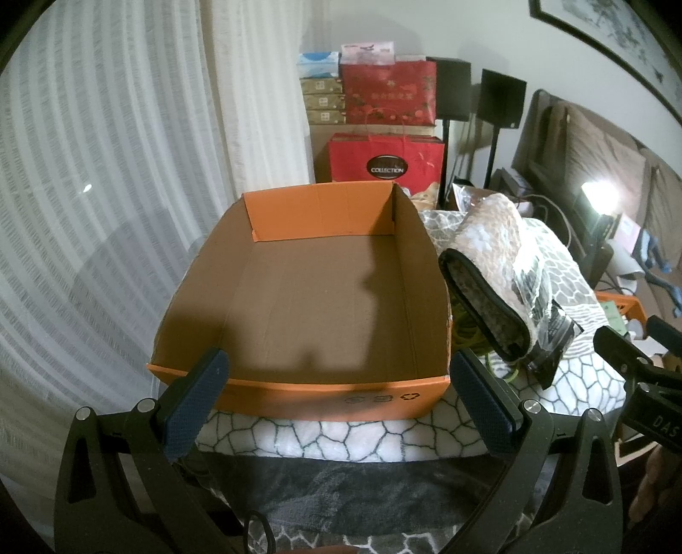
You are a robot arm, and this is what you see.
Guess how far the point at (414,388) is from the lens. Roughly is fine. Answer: 6in
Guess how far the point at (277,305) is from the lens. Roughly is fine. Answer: 13in
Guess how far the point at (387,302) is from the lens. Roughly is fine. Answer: 13in
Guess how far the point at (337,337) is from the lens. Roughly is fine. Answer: 11in
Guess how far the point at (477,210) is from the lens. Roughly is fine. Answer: 9in
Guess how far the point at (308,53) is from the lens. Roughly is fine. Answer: 23in
